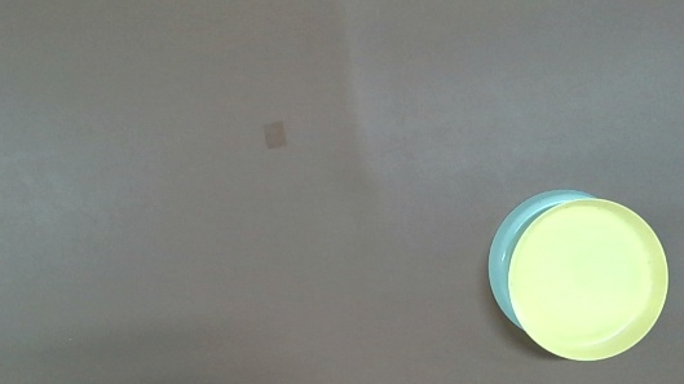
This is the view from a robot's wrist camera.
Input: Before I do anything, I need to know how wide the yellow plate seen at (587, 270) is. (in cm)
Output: 17.5
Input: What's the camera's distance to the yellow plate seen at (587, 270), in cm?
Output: 56.1
